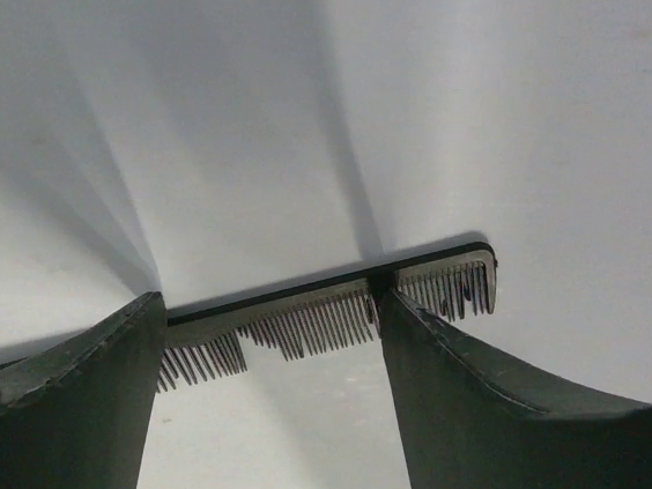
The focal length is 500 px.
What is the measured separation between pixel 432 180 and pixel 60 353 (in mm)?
99

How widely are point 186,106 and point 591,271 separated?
12.6cm

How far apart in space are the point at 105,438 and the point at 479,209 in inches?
4.29

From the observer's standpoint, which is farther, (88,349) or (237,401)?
(237,401)

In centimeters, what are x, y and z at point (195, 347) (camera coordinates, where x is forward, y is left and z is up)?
(15.6, 4.2, -3.3)

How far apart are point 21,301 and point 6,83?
6.5 centimetres

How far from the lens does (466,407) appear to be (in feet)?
0.263

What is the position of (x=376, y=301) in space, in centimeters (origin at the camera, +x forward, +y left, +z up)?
(15.3, -1.5, -1.7)

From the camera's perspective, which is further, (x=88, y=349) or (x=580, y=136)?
(x=580, y=136)

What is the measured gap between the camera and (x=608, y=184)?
0.143 meters

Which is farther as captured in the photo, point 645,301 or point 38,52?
point 645,301

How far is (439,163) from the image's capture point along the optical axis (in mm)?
135

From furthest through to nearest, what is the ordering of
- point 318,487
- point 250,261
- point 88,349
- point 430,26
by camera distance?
point 318,487
point 250,261
point 430,26
point 88,349

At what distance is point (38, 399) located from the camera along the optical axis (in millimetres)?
67

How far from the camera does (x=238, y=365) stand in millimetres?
161

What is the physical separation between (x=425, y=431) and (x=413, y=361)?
0.049ft

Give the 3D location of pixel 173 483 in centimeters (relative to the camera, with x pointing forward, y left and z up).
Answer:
(18.7, 6.0, -9.3)

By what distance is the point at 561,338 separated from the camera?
6.62 inches

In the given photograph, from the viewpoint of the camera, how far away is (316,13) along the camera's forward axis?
0.114 m

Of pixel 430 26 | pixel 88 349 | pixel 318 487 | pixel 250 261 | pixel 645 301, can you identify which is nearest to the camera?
pixel 88 349

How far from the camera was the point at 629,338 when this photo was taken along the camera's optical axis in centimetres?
17.1

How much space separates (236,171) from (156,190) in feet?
0.073

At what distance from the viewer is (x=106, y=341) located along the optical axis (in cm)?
9.7
